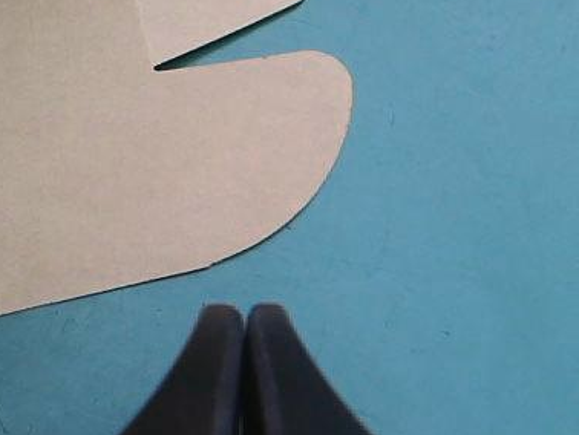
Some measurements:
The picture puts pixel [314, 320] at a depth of 34 centimeters.
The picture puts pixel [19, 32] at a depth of 35 centimeters.
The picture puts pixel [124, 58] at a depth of 36 centimeters.
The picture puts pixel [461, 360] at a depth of 35 centimeters.
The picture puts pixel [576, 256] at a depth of 38 centimeters.
